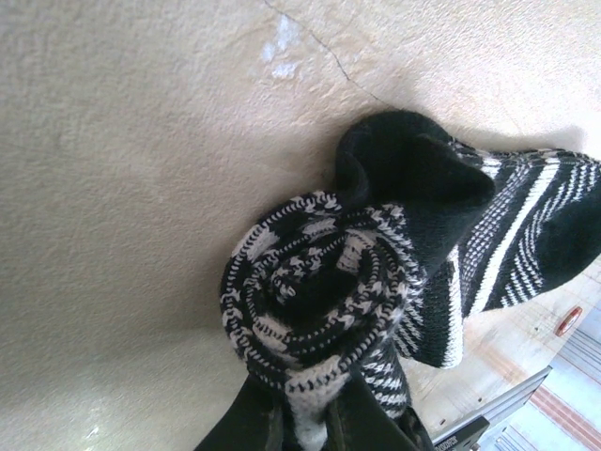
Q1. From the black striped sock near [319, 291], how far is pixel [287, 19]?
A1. approx. 5.5 centimeters

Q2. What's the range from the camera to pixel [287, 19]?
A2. approx. 6.7 centimeters

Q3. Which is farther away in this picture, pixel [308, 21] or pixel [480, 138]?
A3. pixel [480, 138]

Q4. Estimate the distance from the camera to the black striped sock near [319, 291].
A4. approx. 8.2 centimeters

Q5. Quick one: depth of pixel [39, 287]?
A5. approx. 6.7 centimeters

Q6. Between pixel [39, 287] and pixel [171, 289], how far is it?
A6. approx. 2.5 centimeters

